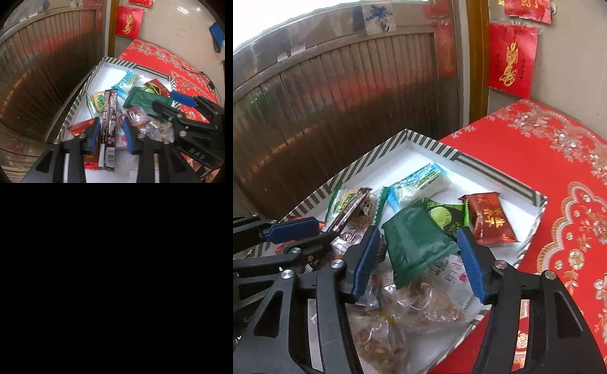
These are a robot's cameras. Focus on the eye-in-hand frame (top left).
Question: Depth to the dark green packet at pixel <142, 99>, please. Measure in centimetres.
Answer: 16.0 cm.

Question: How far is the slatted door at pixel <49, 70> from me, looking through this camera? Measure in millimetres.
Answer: 241 mm.

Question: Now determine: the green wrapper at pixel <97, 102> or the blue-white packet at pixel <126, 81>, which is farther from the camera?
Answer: The blue-white packet.

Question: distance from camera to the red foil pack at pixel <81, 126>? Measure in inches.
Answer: 5.1 in.

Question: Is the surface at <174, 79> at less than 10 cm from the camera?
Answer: No.

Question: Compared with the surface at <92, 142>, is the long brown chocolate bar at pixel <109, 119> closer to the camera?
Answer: No.

